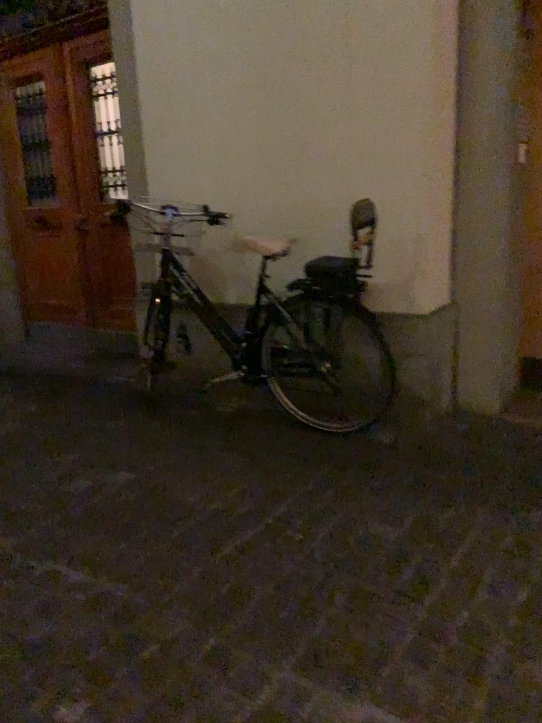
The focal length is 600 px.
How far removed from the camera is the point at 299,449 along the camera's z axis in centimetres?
276

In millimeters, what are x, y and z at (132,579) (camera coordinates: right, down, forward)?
(-429, 704, 1868)

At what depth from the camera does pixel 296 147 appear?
286cm

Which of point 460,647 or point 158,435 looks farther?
point 158,435

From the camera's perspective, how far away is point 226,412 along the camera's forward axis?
10.5 ft

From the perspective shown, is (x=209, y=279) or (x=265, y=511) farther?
(x=209, y=279)

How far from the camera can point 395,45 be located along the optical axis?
8.17 feet

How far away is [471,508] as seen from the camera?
7.20ft

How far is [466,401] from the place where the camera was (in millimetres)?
3004

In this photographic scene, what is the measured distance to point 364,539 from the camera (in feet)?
6.66

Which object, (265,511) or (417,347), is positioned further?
(417,347)

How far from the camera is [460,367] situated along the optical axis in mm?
2967

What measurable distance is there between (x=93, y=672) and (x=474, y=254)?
2.32 metres

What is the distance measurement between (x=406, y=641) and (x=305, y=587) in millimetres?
343

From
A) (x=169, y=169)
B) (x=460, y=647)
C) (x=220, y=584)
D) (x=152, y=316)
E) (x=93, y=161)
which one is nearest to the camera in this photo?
(x=460, y=647)

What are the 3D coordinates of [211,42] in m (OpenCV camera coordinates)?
(-0.29, -1.56, 2.99)

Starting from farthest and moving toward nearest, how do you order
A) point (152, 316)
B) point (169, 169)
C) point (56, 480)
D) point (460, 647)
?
point (152, 316) > point (169, 169) > point (56, 480) > point (460, 647)

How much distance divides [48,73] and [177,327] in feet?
6.84

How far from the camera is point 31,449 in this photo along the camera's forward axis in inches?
112

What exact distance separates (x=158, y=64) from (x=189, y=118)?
0.35m

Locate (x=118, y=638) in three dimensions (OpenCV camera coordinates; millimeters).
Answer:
(-411, 773, 1624)

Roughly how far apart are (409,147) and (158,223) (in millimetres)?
1537

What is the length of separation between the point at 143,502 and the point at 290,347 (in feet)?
3.80
